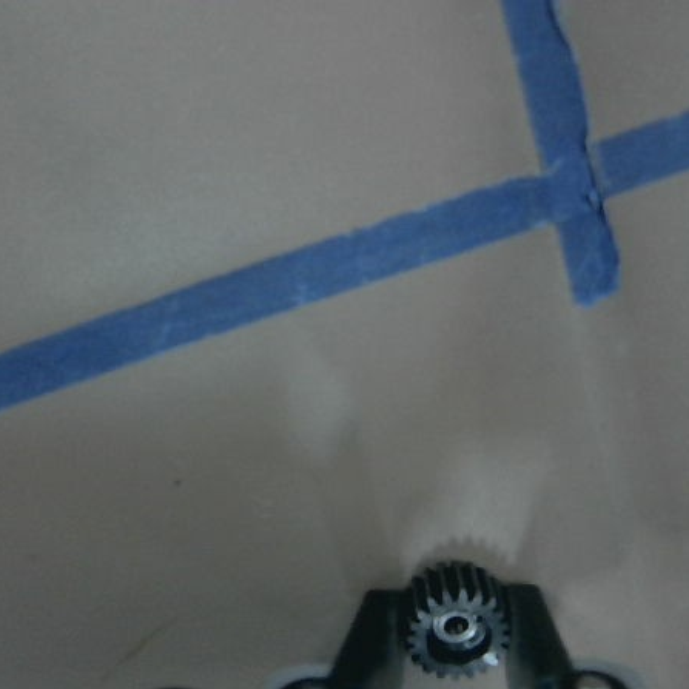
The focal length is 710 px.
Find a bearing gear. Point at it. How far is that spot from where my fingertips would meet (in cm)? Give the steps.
Where the fingertips would meet: at (446, 629), depth ≈ 16.0 cm
Bearing gear: at (453, 608), depth ≈ 14.5 cm
Ahead = object depth - fingertip depth = 14.5 - 16.0 = -1.5 cm
Right of the fingertips ≈ 0.0 cm
Down from the fingertips ≈ -1.0 cm
Total distance = sqrt(ahead^2 + right^2 + down^2) = sqrt((-1.5)^2 + 0.0^2 + (-1.0)^2) = 1.8 cm
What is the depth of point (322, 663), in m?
0.157
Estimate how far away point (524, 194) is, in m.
0.128
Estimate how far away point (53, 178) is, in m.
0.122
